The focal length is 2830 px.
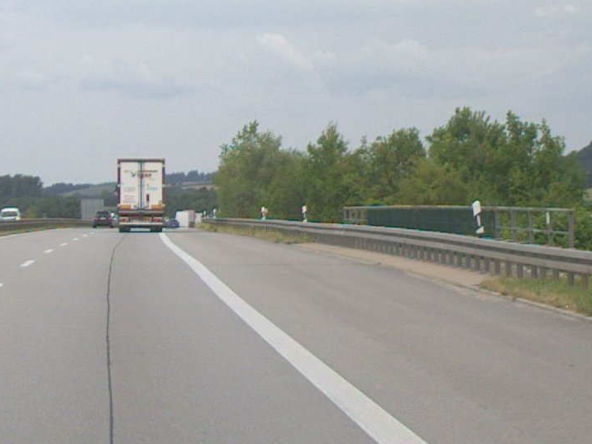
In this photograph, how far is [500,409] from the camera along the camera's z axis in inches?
794

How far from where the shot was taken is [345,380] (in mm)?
22956

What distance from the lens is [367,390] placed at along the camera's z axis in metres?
21.8

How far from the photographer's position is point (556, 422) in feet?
62.8

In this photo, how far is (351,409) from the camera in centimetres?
1991

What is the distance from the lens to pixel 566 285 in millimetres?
39503

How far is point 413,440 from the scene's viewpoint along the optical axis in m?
17.8
